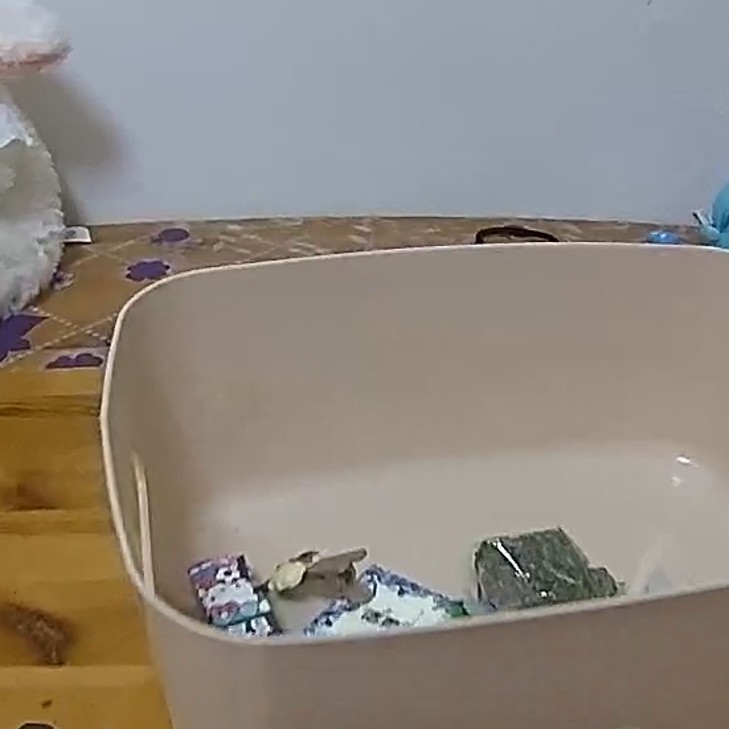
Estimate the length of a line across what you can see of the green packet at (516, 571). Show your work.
Physical size ≈ 4.7 cm
Edge pixels: (474, 577), (590, 562)
Size in pixels = √((590 − 474)² + (577 − 562)²) = 117 px
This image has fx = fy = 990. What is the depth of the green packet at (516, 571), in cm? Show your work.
Depth = focal length × physical size / size in pixels = 990 × 4.7 / 117 = 39.8 cm
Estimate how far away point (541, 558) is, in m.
0.379
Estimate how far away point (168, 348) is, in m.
0.385
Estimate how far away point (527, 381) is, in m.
0.440
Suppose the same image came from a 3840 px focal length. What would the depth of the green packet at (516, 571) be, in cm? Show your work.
Depth = focal length × physical size / size in pixels = 3840 × 4.7 / 117 = 154.3 cm
